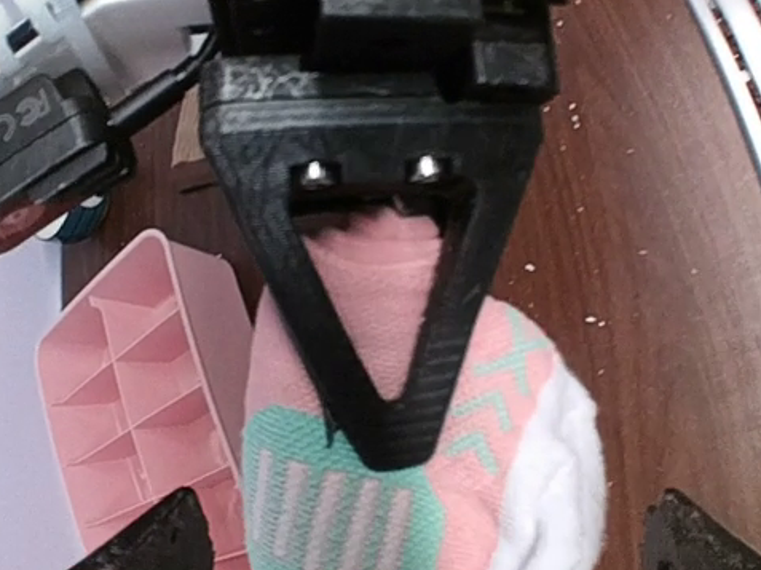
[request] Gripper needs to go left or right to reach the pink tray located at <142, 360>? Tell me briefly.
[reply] Left for the pink tray located at <142, 360>.
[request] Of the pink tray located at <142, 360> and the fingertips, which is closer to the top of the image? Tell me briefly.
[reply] The pink tray located at <142, 360> is closer to the top edge than the fingertips.
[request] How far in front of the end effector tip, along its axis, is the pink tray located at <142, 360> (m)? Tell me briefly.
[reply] Estimated 0.267 m.
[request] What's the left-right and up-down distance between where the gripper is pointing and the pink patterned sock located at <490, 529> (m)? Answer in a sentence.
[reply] The offset is 0.013 m right and 0.008 m down.
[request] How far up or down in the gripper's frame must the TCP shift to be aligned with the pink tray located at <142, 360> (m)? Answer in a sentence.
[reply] In the gripper frame, the vertical correction needed to align with the pink tray located at <142, 360> is 0.166 m down.
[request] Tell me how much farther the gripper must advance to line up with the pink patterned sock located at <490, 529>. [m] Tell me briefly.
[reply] 0.005 m or so.
